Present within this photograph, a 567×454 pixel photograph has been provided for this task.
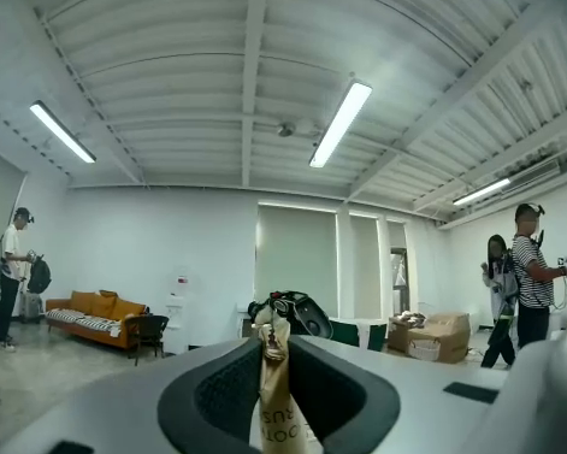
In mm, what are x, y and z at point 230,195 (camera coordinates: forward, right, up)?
(3104, -917, 560)

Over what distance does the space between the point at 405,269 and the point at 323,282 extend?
215.5 centimetres

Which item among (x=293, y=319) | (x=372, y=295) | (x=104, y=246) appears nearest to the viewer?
(x=293, y=319)

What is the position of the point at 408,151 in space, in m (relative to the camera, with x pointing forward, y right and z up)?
(2.044, 1.588, 0.994)

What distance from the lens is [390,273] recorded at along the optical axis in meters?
3.38

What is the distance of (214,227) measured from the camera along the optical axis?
9.370ft

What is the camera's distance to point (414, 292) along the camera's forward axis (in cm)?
335.3

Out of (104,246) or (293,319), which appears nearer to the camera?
(293,319)

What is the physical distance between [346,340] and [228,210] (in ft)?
8.91

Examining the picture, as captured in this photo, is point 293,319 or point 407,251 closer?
point 293,319

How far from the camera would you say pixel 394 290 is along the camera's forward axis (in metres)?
3.48

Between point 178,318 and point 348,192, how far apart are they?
350.0cm

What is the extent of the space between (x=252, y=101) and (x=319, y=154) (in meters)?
0.93

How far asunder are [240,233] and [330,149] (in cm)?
184.2

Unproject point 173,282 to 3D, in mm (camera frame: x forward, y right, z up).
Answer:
(2203, -1532, -751)

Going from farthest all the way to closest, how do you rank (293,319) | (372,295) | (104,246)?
(372,295) > (104,246) > (293,319)

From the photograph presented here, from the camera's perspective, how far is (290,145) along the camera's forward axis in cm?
236.4

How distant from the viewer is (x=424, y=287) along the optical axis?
131.93 inches

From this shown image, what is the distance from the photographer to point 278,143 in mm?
2336

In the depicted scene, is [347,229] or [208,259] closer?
[208,259]

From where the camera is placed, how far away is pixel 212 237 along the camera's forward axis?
278.6 cm

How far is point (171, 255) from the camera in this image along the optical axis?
250.8cm

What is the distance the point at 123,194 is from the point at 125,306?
1971mm
